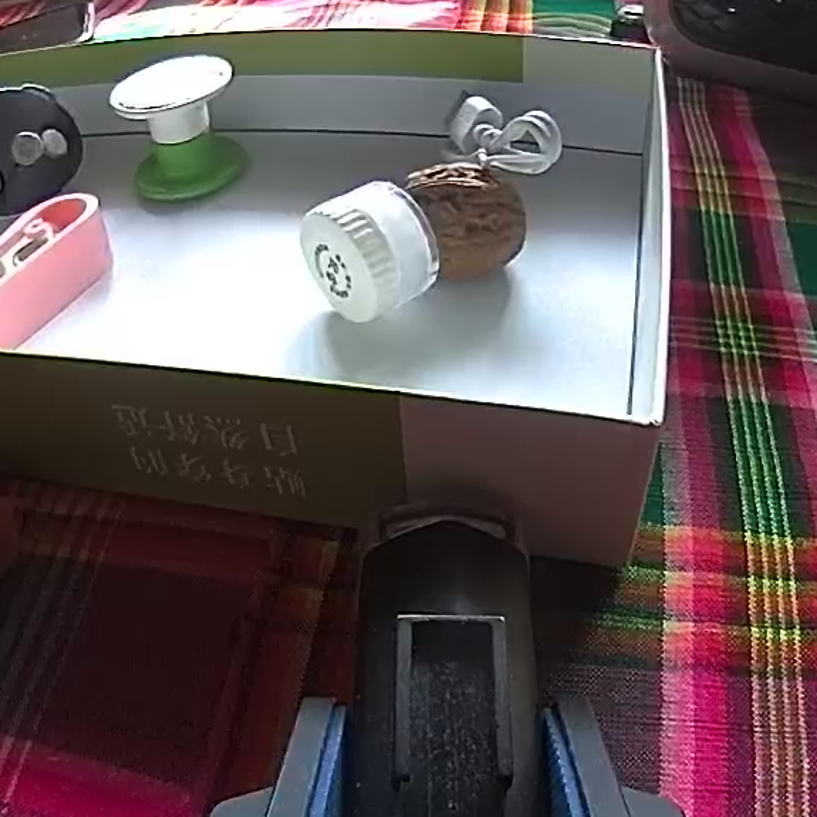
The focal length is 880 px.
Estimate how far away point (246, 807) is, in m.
0.095
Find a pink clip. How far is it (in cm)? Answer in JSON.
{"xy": [51, 255], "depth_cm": 19.0}
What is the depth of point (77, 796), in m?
0.125
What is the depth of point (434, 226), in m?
0.182
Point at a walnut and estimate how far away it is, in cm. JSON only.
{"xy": [478, 216], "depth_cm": 18.4}
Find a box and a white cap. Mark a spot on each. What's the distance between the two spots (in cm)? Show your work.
Box: pixel (201, 377), depth ≈ 12.9 cm
White cap: pixel (367, 247), depth ≈ 17.1 cm
Offset in the image plane ≈ 3.9 cm
Depth offset = 17.1 - 12.9 = 4.2 cm
Total distance = sqrt(offset in the image plane^2 + depth offset^2) = sqrt(3.9^2 + 4.2^2) = 5.7 cm
